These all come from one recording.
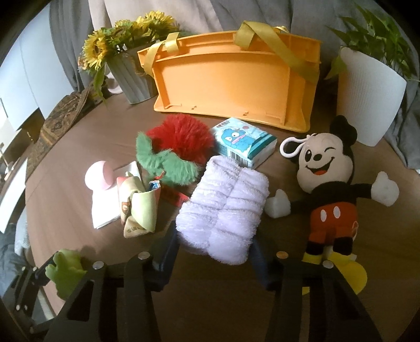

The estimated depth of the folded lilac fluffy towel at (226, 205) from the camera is 107 mm.
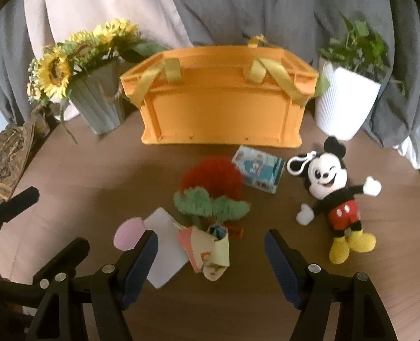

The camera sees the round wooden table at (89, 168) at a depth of 311 mm.
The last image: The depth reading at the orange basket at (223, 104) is 257 mm.
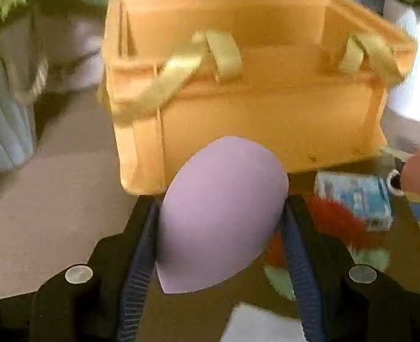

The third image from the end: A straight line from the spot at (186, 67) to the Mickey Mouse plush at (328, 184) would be 241 mm long.
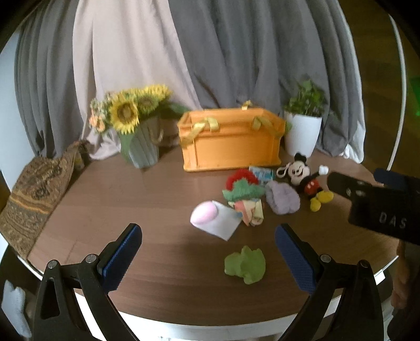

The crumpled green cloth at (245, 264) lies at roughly 193 mm from the camera.
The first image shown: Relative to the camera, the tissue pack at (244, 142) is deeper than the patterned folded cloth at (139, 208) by 43 mm.
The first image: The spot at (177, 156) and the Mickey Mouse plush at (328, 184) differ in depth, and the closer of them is the Mickey Mouse plush at (328, 184).
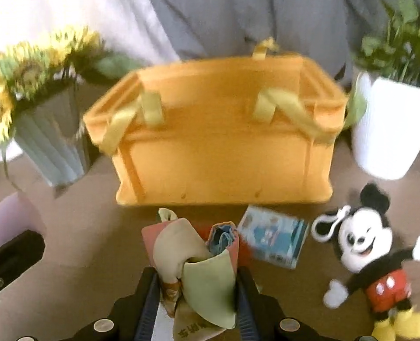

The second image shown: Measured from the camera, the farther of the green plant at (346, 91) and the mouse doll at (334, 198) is the green plant.
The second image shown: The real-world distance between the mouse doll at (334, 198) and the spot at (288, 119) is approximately 137 mm.
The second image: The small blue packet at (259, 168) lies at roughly 237 mm from the camera.
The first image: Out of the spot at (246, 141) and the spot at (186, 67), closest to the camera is the spot at (246, 141).
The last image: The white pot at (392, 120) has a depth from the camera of 289 mm.
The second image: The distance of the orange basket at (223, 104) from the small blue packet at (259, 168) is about 109 mm.
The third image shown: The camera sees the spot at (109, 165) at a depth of 388 mm.
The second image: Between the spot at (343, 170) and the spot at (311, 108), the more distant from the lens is the spot at (311, 108).
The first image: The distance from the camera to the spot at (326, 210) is 97 mm.
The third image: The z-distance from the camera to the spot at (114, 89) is 271 mm.
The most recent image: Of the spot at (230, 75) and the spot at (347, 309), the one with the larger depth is the spot at (230, 75).
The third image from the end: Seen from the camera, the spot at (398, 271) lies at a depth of 287 mm.
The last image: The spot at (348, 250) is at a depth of 230 mm.
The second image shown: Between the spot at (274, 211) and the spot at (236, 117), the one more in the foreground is the spot at (274, 211).
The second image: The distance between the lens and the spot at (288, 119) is 257 mm.
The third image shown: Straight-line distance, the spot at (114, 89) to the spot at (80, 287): 217 mm.
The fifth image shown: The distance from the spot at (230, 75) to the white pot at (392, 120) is 247 mm.
